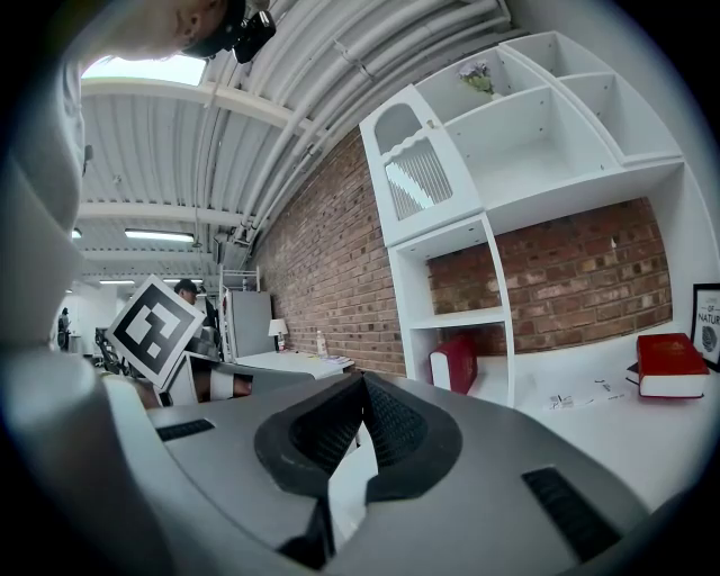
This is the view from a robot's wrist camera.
(1) What's the camera depth reading for the point at column 309, row 272? Answer in feet.
Solution: 4.9 feet
(2) checking depth order, the point at column 205, row 268 or the point at column 369, row 213 nearer the camera?
Solution: the point at column 369, row 213
(3) If you stretched a string from the point at column 309, row 272 straight to the point at column 205, row 268, how long would it be? Answer in feet.
Solution: 14.2 feet
(4) Between the point at column 235, row 353 and the point at column 413, row 248, how far is it? Answer in feet.
Solution: 7.3 feet
(5) ok so the point at column 251, row 269 and the point at column 411, row 171, which one is further away from the camera in this shot
Solution: the point at column 251, row 269
(6) So how far away from us is the point at column 235, row 353 in this picture? Answer in feet.
Solution: 5.4 feet
(7) The point at column 413, row 248 — depth? Answer in feet.
Solution: 1.7 feet
